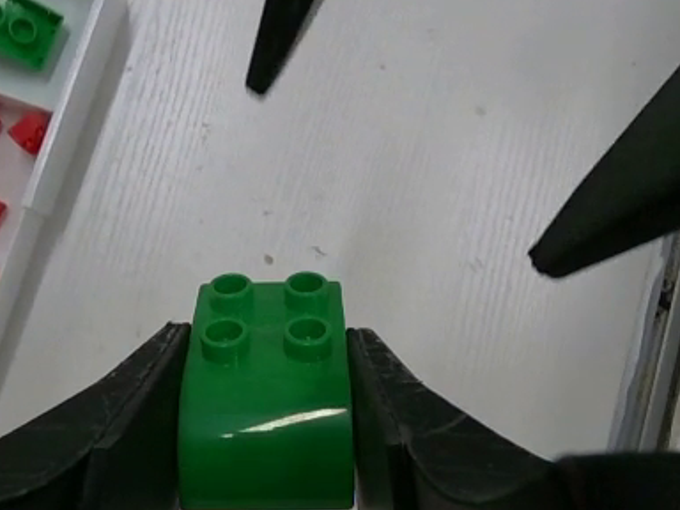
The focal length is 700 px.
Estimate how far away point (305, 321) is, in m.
0.137
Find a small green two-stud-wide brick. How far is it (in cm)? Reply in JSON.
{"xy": [266, 388], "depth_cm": 12.7}
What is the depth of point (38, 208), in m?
0.333
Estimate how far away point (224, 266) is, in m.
0.368
